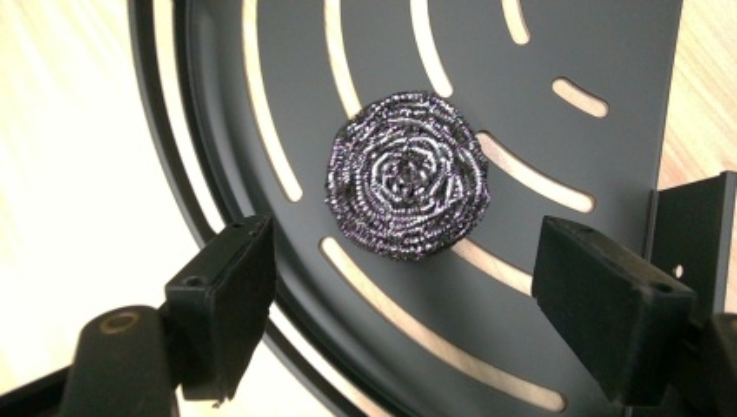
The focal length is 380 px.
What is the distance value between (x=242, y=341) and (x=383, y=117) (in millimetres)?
85

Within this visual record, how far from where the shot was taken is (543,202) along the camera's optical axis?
0.520 ft

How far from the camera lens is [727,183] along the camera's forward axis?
12.0 centimetres

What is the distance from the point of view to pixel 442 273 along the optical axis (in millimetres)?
160

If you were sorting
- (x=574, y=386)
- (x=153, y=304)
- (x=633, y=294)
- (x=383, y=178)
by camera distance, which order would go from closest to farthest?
(x=633, y=294)
(x=383, y=178)
(x=574, y=386)
(x=153, y=304)

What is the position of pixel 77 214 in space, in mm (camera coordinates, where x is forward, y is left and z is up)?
(181, 140, -3)

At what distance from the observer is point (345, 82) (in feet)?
0.562

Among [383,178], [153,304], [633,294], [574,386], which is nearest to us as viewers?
[633,294]

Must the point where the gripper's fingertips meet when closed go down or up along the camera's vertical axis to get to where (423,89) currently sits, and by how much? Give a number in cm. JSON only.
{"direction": "up", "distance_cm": 5.9}

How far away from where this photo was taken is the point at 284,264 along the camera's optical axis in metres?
0.167

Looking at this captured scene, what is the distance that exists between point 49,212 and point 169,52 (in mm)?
97

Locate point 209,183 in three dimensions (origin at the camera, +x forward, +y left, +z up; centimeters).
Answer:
(17.2, 7.2, 1.1)

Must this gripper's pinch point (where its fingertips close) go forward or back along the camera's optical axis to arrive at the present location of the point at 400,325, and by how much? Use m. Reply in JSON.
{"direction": "forward", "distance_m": 0.048}

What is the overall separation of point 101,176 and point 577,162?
218mm

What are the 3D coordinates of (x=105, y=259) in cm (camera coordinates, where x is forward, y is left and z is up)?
(17.7, 12.4, -2.4)

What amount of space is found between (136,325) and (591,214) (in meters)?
0.163

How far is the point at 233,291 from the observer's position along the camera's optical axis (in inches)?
2.84

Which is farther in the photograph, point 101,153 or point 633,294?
point 101,153

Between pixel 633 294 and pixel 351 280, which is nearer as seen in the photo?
pixel 633 294

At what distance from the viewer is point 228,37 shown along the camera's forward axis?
0.582ft

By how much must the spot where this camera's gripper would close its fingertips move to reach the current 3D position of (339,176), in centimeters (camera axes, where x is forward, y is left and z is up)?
(2.0, 1.9, 1.8)

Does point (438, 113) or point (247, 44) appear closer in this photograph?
point (438, 113)

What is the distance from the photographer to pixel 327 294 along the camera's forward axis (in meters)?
0.164

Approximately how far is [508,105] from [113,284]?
197 mm

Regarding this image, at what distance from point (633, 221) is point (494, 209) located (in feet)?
0.184

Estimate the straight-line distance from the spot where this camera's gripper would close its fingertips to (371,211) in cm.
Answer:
1.8

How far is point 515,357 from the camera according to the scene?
0.505 ft
